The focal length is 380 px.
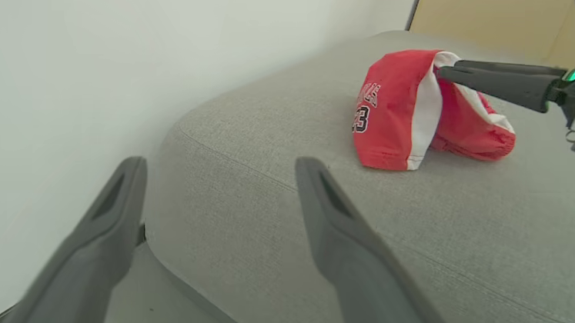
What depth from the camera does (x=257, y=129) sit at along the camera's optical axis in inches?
18.78

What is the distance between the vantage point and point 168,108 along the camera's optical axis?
616 millimetres

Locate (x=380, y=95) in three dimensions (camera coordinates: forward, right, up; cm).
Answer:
(42.9, 10.1, 7.3)

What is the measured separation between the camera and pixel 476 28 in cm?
149.0

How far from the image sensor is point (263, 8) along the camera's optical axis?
0.72 m

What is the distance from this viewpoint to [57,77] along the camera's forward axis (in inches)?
16.29

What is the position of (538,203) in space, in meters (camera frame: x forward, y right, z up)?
(0.428, 0.254, -0.041)

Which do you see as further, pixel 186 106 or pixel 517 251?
pixel 186 106

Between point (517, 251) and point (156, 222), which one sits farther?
point (156, 222)

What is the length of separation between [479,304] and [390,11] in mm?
1366

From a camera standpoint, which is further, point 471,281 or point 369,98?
point 369,98

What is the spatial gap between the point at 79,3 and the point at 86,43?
2.01 inches

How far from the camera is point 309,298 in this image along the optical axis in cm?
42.0

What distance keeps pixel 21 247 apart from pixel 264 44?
57.8 centimetres

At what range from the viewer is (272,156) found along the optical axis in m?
0.45

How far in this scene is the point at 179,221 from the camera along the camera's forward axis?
48.7cm

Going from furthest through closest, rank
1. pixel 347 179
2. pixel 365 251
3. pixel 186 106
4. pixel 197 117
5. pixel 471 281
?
pixel 186 106, pixel 197 117, pixel 347 179, pixel 471 281, pixel 365 251

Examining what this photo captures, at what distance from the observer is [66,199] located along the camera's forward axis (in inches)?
20.23

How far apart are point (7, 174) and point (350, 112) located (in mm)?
450

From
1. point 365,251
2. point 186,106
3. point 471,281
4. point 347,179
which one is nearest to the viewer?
point 365,251

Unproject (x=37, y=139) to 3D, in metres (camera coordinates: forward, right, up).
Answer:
(0.429, -0.310, 0.025)

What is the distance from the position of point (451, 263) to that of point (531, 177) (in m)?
0.17

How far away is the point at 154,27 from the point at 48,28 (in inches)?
6.28
